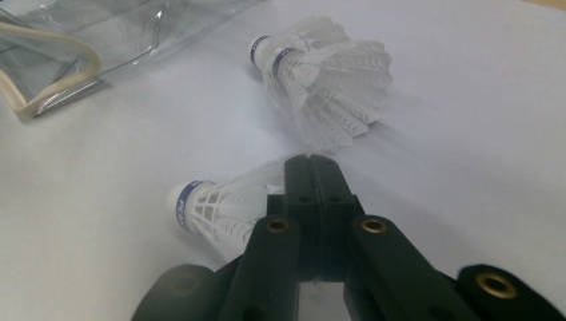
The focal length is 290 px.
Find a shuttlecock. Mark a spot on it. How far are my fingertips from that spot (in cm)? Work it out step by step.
Where the fingertips would meet: pixel (305, 177), depth ≈ 11.2 cm
Shuttlecock: pixel (307, 72), depth ≈ 12.7 cm
Ahead = object depth - fingertip depth = 12.7 - 11.2 = 1.5 cm
Right of the fingertips ≈ 0.2 cm
Down from the fingertips ≈ -4.5 cm
Distance = √(ahead² + right² + down²) = √(1.5² + 0.2² + (-4.5)²) = 4.7 cm
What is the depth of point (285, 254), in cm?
6.2
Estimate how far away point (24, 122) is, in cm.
21.7
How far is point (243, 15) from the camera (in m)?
0.284
